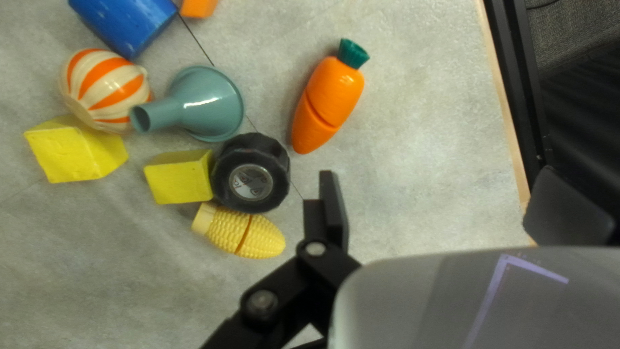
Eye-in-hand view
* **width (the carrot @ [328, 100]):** 3.4 cm.
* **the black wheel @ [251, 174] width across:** 5.3 cm.
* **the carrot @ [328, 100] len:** 8.1 cm.
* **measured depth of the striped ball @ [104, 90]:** 19.2 cm.
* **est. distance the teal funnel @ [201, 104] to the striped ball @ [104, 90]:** 5.3 cm.
